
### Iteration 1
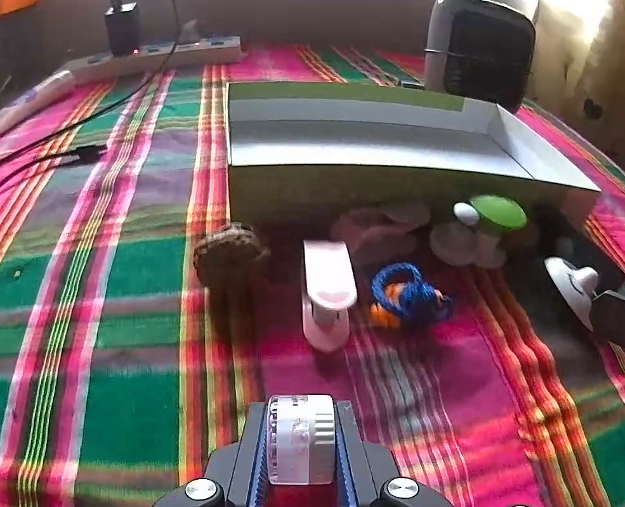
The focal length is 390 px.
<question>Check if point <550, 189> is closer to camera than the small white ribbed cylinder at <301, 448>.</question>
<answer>No</answer>

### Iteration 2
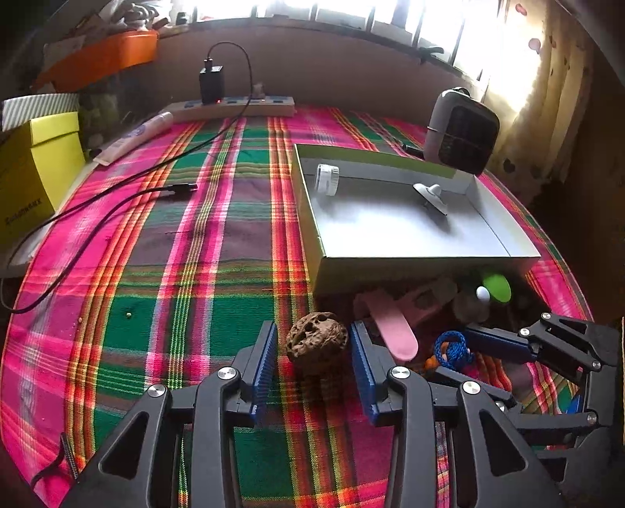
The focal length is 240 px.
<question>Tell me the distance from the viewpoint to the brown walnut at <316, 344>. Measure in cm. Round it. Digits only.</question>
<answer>10</answer>
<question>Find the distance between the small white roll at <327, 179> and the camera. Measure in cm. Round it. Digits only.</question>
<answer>19</answer>

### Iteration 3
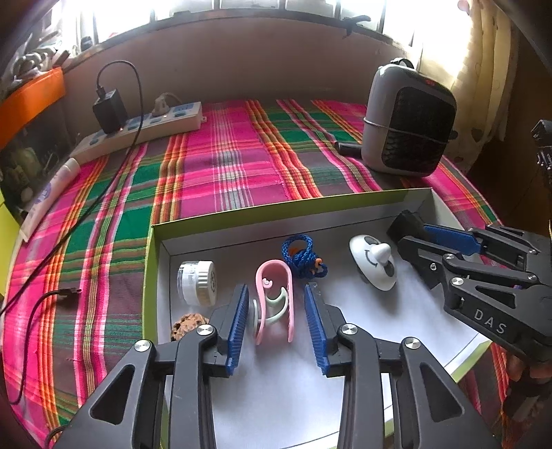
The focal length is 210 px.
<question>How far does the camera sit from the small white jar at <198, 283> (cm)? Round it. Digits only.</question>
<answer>11</answer>
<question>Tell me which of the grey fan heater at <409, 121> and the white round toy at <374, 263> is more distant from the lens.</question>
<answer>grey fan heater</answer>
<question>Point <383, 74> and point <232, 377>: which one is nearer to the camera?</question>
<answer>point <232, 377></answer>

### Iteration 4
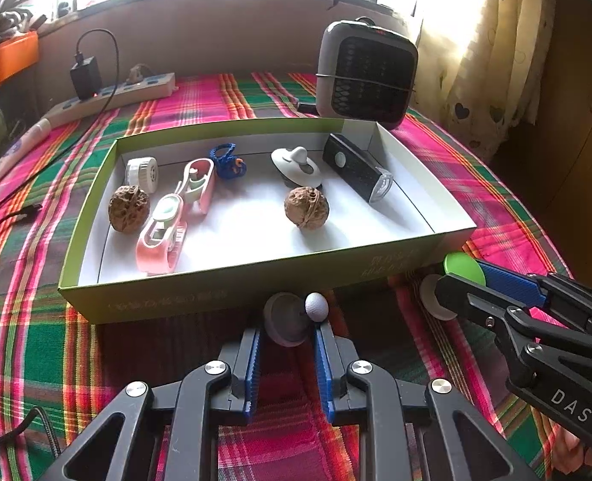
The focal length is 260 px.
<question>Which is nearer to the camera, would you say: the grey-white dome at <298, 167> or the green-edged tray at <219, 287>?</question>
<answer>green-edged tray</answer>
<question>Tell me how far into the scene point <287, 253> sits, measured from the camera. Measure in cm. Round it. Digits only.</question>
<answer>16</answer>
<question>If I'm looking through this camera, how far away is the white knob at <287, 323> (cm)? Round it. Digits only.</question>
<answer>11</answer>
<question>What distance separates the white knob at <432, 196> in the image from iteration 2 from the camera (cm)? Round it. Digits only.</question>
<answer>21</answer>

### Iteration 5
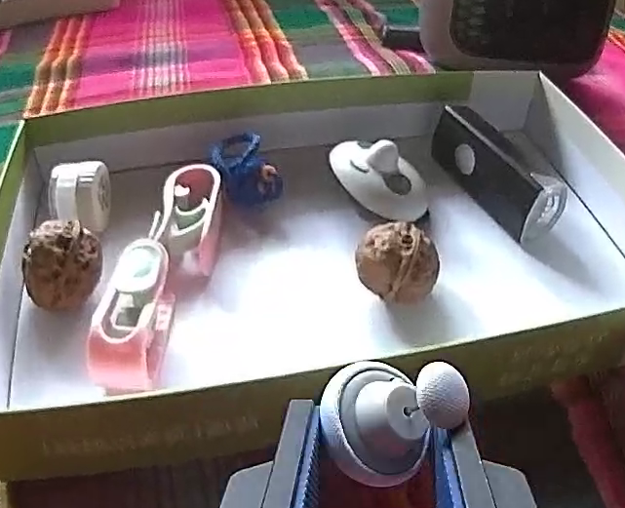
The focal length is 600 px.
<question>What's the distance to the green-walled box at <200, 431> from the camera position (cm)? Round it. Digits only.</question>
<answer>15</answer>
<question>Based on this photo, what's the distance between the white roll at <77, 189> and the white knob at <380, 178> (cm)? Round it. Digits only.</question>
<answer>11</answer>
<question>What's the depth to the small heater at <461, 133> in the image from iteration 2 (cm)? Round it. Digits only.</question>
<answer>26</answer>
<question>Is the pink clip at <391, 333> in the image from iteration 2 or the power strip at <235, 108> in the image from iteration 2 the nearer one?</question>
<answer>pink clip</answer>
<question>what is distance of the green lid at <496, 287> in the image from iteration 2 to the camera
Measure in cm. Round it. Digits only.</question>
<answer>14</answer>
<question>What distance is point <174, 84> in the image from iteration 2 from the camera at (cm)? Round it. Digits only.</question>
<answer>37</answer>
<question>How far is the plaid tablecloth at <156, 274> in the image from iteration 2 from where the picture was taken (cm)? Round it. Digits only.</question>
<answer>14</answer>
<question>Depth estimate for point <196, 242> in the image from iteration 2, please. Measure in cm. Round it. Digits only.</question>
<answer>16</answer>
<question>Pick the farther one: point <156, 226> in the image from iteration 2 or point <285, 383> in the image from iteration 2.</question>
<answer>point <156, 226> in the image from iteration 2</answer>
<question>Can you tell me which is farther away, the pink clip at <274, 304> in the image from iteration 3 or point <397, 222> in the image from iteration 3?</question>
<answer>point <397, 222> in the image from iteration 3</answer>
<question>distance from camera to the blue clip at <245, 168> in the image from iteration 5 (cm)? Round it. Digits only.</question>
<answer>23</answer>
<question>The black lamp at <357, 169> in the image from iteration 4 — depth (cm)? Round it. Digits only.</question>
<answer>20</answer>
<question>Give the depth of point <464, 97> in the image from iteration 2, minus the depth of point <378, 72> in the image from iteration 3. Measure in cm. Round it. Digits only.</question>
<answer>8</answer>
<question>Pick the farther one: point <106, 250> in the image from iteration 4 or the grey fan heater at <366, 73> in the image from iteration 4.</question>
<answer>grey fan heater at <366, 73> in the image from iteration 4</answer>
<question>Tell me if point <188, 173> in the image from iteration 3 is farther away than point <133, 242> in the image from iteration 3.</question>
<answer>Yes</answer>
